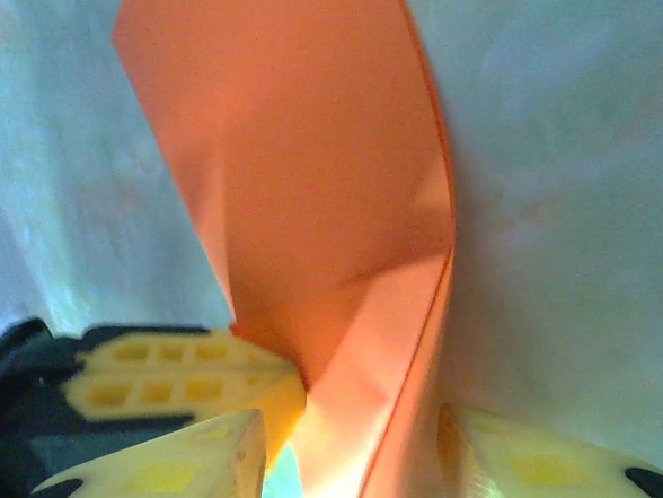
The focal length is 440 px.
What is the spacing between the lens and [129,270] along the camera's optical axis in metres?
0.209

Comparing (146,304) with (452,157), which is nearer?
(452,157)

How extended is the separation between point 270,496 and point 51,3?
219mm

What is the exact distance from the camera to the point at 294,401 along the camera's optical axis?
0.133 meters

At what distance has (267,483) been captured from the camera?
0.179 meters

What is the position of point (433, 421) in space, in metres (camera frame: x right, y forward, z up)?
(0.025, 0.108, -0.043)

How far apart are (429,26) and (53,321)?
1.176ft

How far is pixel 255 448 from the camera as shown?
0.085 m

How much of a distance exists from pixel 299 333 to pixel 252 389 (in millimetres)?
21

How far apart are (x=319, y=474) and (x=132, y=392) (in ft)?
0.227

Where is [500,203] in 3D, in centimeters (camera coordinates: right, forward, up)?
(3.2, 8.1, 0.8)

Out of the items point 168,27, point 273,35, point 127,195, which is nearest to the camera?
point 273,35

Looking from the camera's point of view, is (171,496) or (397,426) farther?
(397,426)

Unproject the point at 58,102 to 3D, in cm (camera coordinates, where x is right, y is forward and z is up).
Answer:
(-12.6, 20.5, 6.8)

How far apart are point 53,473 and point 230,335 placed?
60 mm

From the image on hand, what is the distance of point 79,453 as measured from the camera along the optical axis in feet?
0.334

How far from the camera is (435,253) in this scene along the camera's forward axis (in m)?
0.093

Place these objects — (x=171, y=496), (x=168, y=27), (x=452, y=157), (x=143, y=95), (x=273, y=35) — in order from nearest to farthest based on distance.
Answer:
(x=171, y=496)
(x=452, y=157)
(x=273, y=35)
(x=168, y=27)
(x=143, y=95)

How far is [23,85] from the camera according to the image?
229mm

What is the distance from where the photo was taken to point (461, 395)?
3.93 inches

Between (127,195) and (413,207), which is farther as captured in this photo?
(127,195)

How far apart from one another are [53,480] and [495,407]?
0.272ft

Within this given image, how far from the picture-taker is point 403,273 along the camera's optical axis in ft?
0.330
